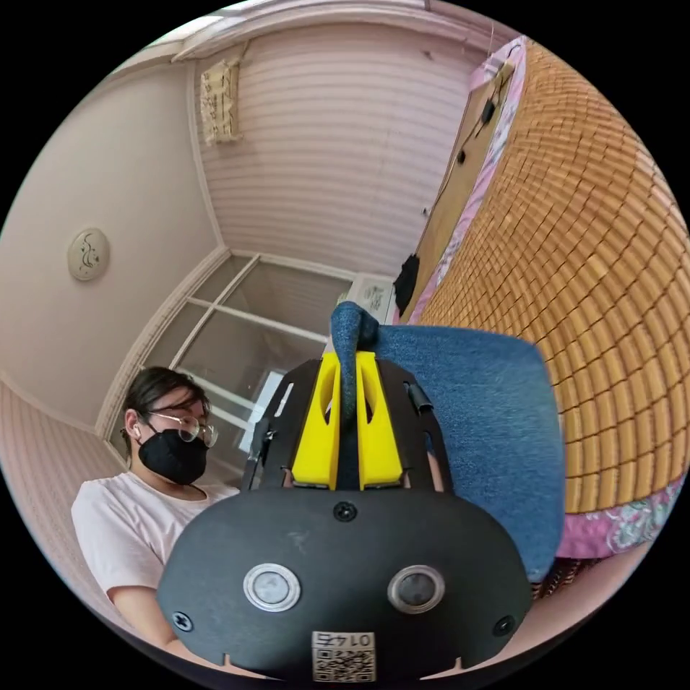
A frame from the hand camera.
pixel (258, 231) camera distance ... 1.91 metres
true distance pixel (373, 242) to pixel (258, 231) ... 1.26 metres
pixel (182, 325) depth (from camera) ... 1.78 metres
